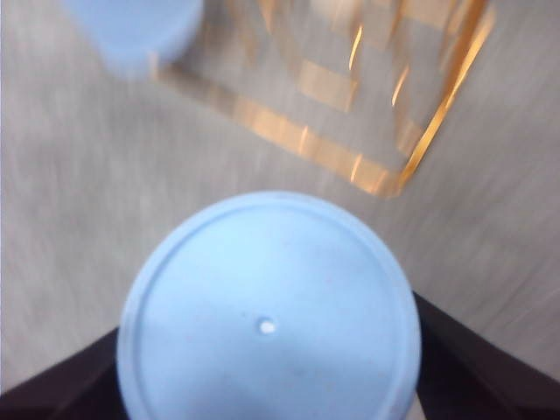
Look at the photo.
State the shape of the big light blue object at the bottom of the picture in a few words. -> Round, like a disc
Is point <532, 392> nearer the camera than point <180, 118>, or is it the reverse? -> point <532, 392>
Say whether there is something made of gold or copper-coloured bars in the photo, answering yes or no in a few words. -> Yes, near the top
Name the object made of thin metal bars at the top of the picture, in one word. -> Rack
